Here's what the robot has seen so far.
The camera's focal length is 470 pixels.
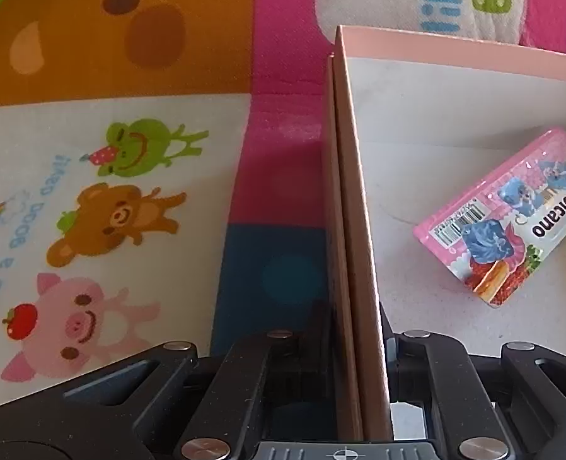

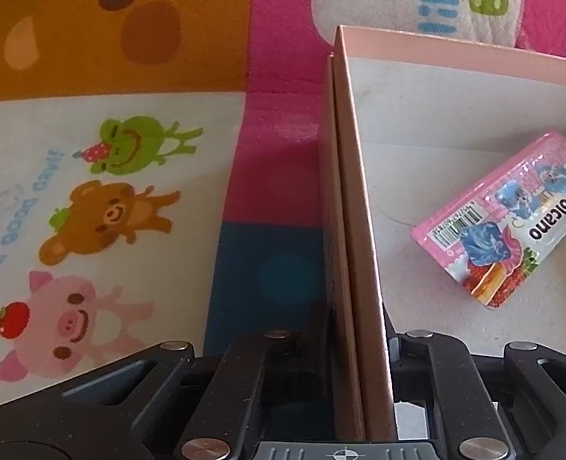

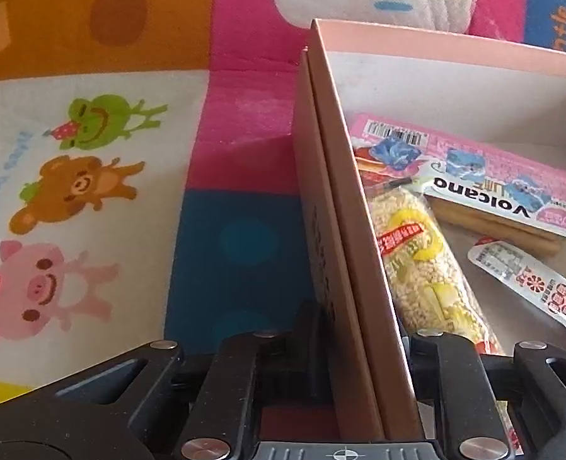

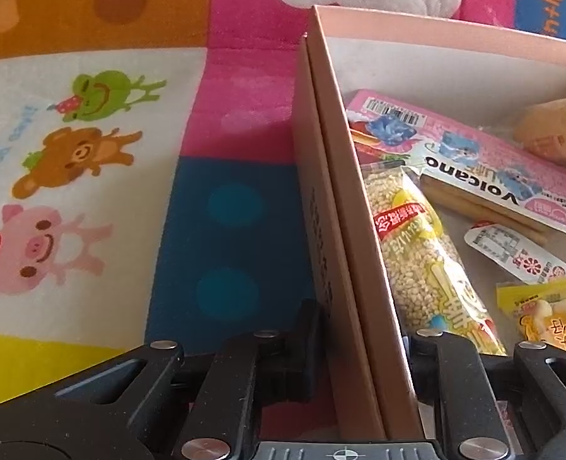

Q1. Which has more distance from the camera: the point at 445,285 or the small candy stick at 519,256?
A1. the small candy stick at 519,256

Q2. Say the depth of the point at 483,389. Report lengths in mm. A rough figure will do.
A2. roughly 75 millimeters

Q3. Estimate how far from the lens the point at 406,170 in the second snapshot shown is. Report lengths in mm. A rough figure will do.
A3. roughly 208 millimeters

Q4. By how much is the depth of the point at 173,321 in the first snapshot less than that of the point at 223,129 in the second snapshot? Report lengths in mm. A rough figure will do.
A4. 71 millimeters

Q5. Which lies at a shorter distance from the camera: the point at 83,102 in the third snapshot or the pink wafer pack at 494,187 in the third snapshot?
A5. the pink wafer pack at 494,187 in the third snapshot

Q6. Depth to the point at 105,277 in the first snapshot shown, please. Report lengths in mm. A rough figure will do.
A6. roughly 192 millimeters

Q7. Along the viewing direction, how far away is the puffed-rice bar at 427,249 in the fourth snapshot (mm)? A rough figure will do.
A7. roughly 162 millimeters

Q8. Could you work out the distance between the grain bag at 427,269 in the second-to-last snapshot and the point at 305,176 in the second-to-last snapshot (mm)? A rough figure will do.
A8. roughly 63 millimeters

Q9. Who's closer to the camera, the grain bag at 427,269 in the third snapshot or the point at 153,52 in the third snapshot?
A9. the grain bag at 427,269 in the third snapshot

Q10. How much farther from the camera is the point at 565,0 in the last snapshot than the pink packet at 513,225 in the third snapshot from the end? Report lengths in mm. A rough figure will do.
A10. 77 millimeters

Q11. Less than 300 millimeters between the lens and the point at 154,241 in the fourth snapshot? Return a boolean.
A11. true

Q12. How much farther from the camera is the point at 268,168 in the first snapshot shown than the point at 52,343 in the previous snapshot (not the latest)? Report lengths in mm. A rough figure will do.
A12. 68 millimeters

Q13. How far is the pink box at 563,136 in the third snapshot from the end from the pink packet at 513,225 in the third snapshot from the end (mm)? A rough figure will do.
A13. roughly 69 millimeters

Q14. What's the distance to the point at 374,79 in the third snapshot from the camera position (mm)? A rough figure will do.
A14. roughly 213 millimeters

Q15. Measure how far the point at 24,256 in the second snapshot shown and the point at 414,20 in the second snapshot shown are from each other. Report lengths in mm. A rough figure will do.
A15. roughly 239 millimeters

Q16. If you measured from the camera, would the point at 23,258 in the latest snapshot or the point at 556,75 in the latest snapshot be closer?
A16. the point at 23,258 in the latest snapshot

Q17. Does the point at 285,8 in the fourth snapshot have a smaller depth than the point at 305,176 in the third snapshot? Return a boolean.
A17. false

